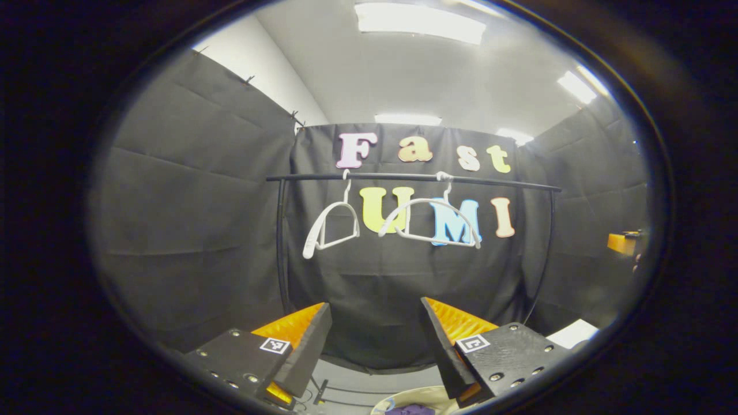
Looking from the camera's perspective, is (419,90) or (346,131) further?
(419,90)

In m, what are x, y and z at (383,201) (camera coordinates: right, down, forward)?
(0.085, -0.067, 1.121)

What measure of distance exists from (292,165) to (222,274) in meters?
0.882

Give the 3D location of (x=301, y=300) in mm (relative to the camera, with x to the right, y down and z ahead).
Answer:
(-410, 617, 944)

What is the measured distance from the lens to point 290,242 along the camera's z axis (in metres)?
1.024

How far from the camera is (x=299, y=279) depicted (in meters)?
0.971

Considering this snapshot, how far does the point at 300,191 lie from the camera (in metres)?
1.056

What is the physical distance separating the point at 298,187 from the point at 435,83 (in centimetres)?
209.2

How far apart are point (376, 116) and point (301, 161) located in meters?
1.902

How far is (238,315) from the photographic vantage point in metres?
0.605

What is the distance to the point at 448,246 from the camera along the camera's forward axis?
36.86 inches

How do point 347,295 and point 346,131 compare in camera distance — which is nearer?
point 347,295

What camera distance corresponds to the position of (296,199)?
107.3 centimetres

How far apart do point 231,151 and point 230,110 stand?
284 millimetres

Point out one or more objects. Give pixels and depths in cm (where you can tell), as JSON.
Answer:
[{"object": "hamper", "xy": [403, 397]}, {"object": "black rail", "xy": [412, 178], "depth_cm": 43.8}]

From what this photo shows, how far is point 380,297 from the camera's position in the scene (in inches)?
35.09

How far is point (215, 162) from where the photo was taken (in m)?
0.605

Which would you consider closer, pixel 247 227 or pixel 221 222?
pixel 221 222
